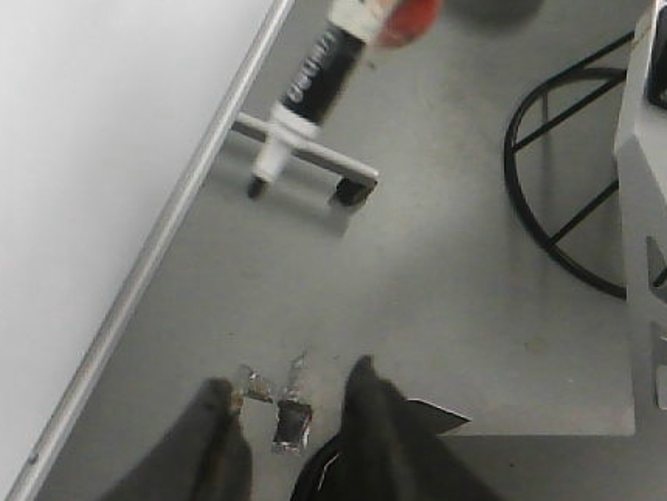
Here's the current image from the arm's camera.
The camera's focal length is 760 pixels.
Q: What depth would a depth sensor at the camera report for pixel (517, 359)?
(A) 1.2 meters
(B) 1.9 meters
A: A
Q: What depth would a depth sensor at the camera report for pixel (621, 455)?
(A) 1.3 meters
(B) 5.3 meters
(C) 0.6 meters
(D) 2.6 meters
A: C
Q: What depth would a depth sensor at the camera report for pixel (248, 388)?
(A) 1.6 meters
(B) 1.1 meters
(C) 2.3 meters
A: B
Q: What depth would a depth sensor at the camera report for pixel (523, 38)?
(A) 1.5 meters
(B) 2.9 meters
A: A
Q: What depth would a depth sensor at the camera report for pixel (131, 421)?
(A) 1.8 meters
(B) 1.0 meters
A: B
